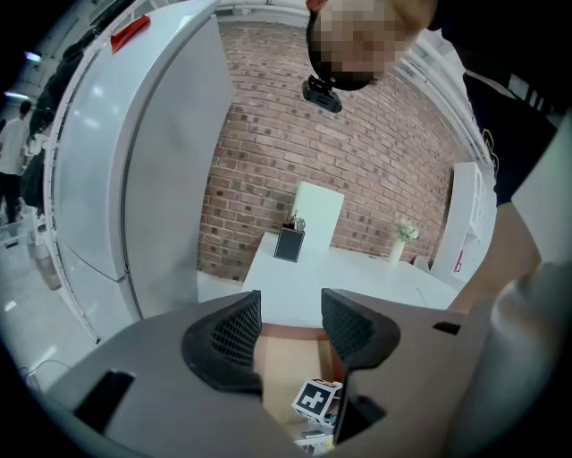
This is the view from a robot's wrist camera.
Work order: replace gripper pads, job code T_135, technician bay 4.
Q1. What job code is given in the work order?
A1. T_135

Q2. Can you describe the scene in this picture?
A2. A fisheye view looks past two dark gripper jaws into a room with a brick-patterned wall and white furniture. A tall pale cabinet or fridge stands on the left, and a person leans in from the upper right with their face blurred out. More people or dark clothing can be seen at the far left edge.

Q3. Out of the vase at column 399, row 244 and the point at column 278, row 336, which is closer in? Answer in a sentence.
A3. The point at column 278, row 336 is in front.

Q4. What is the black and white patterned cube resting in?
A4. It is in an open box or tray with a light brown bottom, below the gripper jaws.

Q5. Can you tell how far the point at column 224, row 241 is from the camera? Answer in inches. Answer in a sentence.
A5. The point at column 224, row 241 sits about 30.6 inches away.

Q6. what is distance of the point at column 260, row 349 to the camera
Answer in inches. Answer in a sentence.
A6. Its depth is about 13.0 inches.

